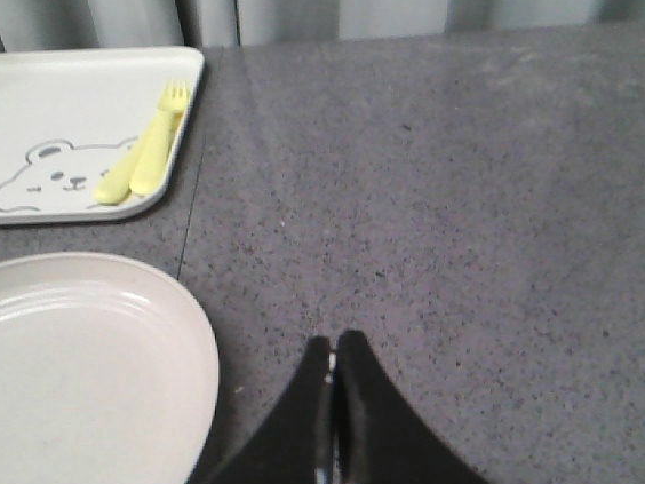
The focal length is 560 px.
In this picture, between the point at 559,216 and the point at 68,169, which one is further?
the point at 68,169

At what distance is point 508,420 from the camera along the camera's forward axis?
271 millimetres

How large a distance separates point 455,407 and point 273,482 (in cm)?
22.8

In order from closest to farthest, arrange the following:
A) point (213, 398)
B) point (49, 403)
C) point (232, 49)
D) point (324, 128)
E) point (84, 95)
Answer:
1. point (213, 398)
2. point (49, 403)
3. point (324, 128)
4. point (84, 95)
5. point (232, 49)

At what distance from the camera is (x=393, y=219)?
38.3 cm

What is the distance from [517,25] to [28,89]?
0.518 metres

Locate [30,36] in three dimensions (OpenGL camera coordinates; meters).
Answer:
(-0.310, 0.219, -0.602)

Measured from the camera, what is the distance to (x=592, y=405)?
0.905 feet

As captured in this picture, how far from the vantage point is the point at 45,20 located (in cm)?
60.4

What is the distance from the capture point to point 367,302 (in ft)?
1.079

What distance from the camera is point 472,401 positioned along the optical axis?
0.280 meters

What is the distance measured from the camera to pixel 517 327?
311 millimetres

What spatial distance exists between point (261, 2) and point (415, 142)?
25.9 cm

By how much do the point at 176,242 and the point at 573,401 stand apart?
0.252 meters

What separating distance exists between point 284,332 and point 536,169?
0.768 ft

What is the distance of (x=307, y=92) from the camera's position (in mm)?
524

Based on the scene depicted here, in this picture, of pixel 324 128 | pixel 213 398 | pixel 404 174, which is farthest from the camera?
pixel 324 128

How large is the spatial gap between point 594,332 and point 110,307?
10.56 inches

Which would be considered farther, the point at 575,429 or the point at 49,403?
the point at 49,403

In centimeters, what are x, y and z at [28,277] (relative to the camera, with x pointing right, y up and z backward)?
(-16.9, -2.0, -33.1)

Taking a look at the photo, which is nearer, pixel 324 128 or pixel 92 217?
pixel 92 217

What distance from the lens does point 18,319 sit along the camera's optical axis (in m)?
0.325

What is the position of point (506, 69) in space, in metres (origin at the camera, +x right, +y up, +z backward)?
(0.179, 0.168, -0.543)
